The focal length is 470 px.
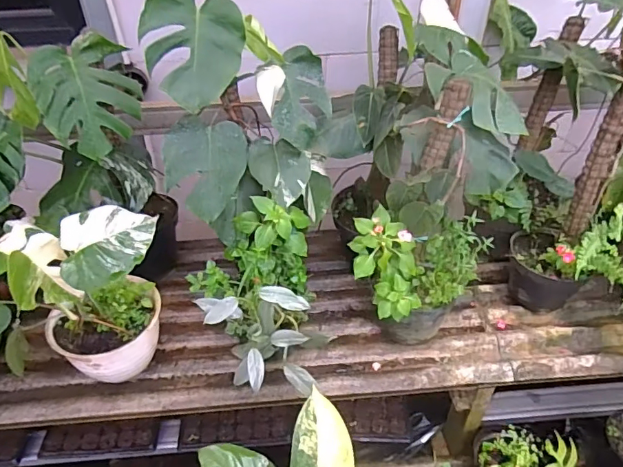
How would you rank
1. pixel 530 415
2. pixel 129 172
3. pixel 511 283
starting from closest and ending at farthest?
1. pixel 129 172
2. pixel 511 283
3. pixel 530 415

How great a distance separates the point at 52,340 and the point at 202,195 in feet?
1.287

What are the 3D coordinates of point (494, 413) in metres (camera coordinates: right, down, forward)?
(0.488, 0.482, 1.274)

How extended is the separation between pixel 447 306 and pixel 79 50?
88.8 cm

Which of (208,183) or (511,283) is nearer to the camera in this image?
(208,183)

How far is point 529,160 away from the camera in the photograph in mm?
1055

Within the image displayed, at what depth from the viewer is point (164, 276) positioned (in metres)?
1.204

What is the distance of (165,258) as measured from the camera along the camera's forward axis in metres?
1.207

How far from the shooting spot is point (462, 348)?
1031mm

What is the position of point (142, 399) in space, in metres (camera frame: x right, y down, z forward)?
(-0.342, 0.335, 0.941)

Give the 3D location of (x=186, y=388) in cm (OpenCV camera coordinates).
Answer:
(-26.0, 32.1, 97.0)

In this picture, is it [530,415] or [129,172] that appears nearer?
[129,172]

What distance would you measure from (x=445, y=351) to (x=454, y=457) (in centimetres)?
32.6

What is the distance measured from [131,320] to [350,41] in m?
1.066

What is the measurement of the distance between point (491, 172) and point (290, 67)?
421mm

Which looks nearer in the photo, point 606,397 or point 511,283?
point 511,283

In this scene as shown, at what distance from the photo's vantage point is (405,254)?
886 millimetres

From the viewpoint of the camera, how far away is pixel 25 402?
3.074ft

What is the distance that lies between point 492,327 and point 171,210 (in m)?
0.830

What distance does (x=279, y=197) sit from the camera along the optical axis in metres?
0.916

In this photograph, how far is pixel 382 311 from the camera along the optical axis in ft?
2.861

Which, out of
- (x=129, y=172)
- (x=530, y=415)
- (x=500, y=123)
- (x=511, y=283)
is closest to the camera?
(x=500, y=123)

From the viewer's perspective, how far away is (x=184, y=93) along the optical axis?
0.814 meters
